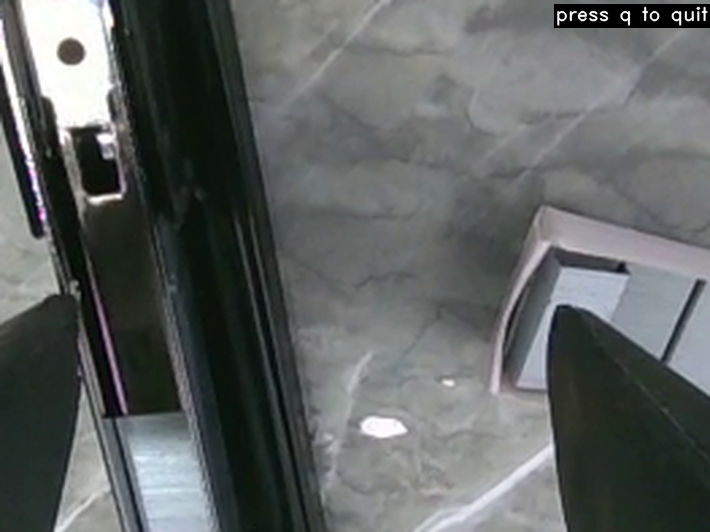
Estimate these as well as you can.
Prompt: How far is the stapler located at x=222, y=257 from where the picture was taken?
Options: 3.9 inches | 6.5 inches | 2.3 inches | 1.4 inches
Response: 6.5 inches

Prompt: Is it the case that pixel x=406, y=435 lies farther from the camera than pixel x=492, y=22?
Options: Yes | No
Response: Yes

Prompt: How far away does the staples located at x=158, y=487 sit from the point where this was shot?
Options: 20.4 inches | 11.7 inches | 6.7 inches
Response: 6.7 inches

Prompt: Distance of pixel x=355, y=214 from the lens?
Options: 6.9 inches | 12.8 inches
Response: 6.9 inches

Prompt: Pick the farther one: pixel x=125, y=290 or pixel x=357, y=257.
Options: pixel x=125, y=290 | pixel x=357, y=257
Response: pixel x=357, y=257

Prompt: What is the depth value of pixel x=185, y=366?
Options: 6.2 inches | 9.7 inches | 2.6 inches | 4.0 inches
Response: 6.2 inches

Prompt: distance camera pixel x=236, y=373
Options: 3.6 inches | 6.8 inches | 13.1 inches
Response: 6.8 inches

